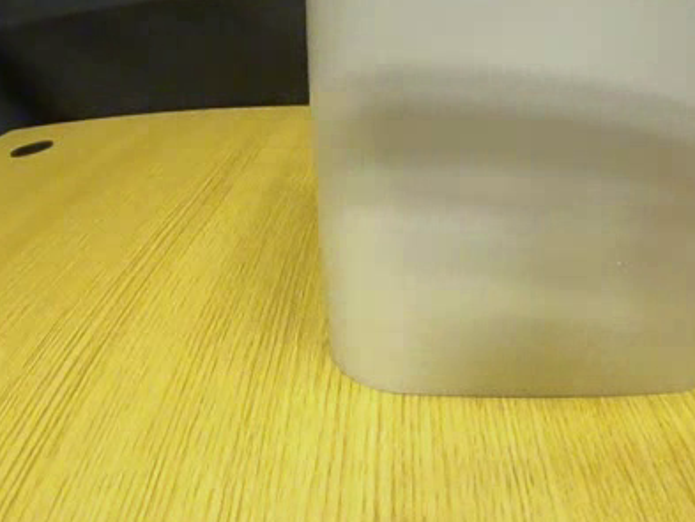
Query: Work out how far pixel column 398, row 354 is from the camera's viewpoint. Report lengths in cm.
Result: 19.5 cm
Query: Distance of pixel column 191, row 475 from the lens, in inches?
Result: 6.7 in
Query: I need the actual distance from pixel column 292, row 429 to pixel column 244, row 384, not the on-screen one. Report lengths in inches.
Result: 1.3 in
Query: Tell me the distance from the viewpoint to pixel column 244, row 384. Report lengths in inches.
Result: 8.4 in
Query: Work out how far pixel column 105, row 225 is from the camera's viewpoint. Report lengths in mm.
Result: 369 mm
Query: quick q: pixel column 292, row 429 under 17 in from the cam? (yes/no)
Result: yes
